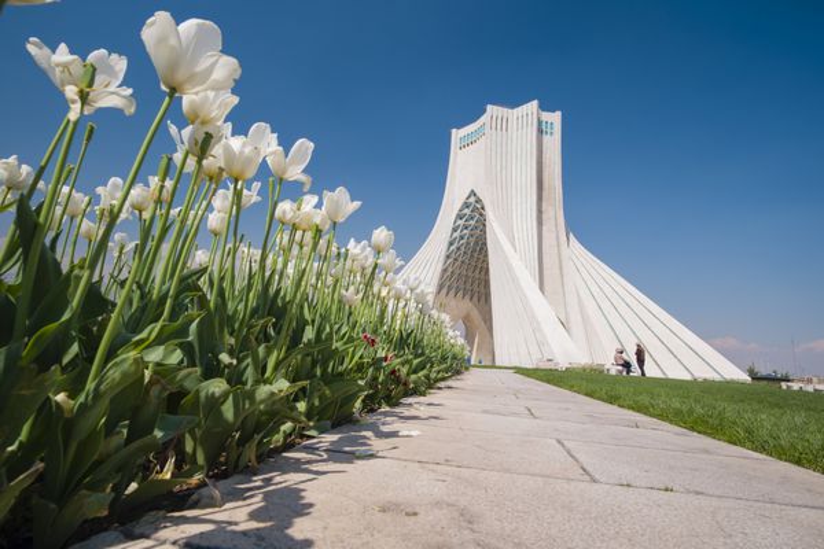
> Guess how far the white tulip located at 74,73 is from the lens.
Looking through the camera, the white tulip located at 74,73 is about 44.9 cm away.
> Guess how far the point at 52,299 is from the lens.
Looking through the camera, the point at 52,299 is about 45.8 cm away.
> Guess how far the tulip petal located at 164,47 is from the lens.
Looking through the camera, the tulip petal located at 164,47 is about 46.2 cm away.
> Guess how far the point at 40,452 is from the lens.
Looking through the camera, the point at 40,452 is about 43.3 cm away.
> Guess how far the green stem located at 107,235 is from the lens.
Looking through the camera, the green stem located at 107,235 is about 45.3 cm away.
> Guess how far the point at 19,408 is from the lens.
Looking through the camera, the point at 19,408 is about 39.1 cm away.
